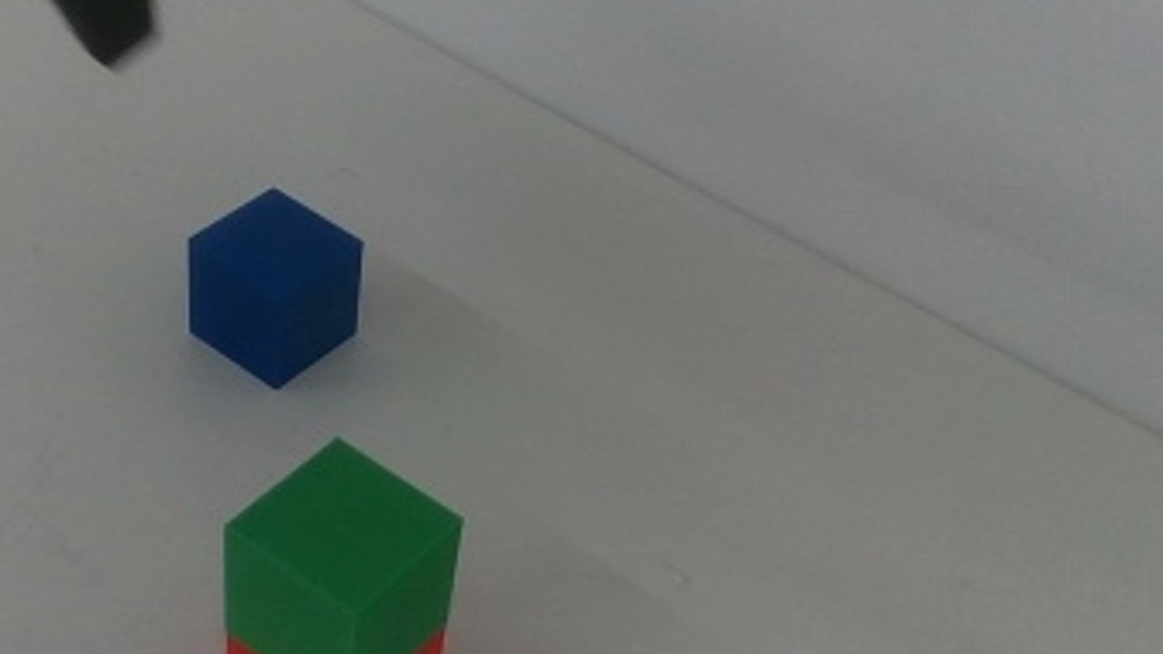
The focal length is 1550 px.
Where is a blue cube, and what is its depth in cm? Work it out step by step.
Location: (276, 287)
Edges: (197, 234), (348, 335)
Size in pixels = sqrt((348 - 197)^2 + (335 - 234)^2) = 182 px
Physical size ≈ 7.5 cm
Distance = focal length * physical size / size in pixels = 1550 * 7.5 / 182 = 63.9 cm
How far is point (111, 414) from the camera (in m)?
0.613
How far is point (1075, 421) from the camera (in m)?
0.659
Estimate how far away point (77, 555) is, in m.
0.563
